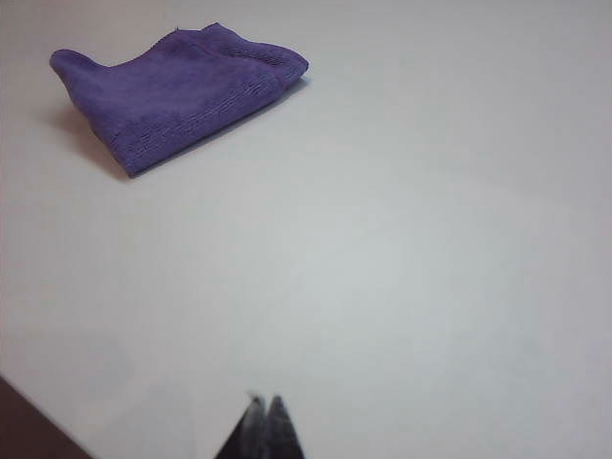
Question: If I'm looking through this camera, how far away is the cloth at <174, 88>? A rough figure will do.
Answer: That's 36 cm.

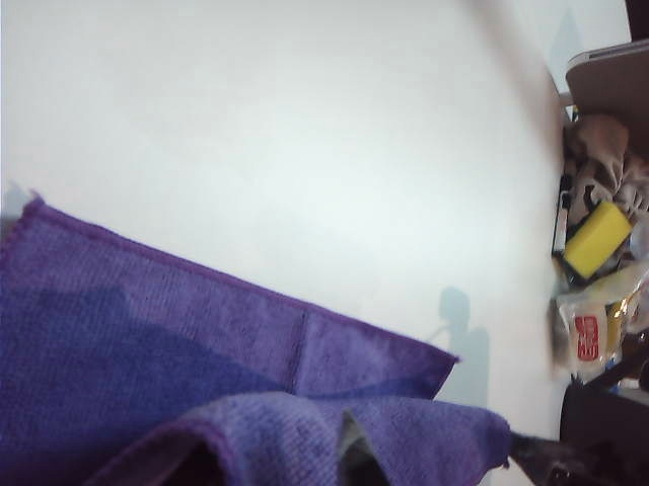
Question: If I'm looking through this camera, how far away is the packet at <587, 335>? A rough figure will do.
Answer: That's 67 cm.

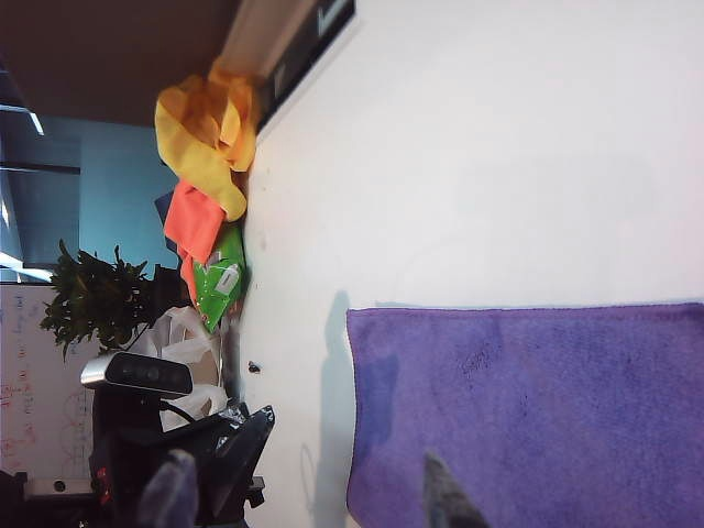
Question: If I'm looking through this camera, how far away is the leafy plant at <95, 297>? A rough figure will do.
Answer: That's 89 cm.

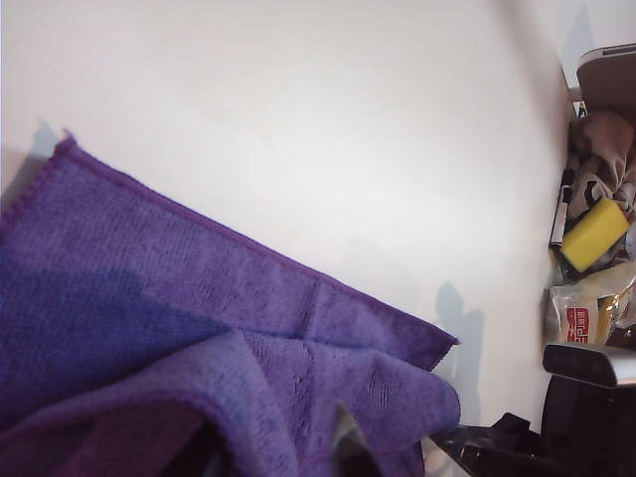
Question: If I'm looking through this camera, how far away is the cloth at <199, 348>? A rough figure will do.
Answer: That's 16 cm.

